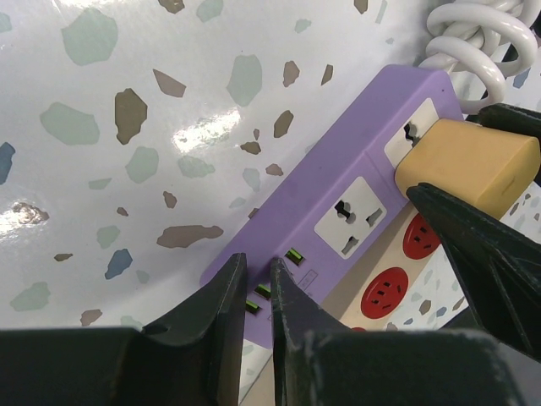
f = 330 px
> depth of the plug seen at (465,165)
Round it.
14 cm.
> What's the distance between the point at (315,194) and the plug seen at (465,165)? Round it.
6 cm.
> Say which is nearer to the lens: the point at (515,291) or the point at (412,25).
The point at (515,291).
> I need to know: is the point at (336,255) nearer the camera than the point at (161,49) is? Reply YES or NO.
NO.
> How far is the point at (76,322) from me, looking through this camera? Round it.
15 cm.
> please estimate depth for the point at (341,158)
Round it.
15 cm.
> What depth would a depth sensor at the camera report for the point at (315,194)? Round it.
15 cm.
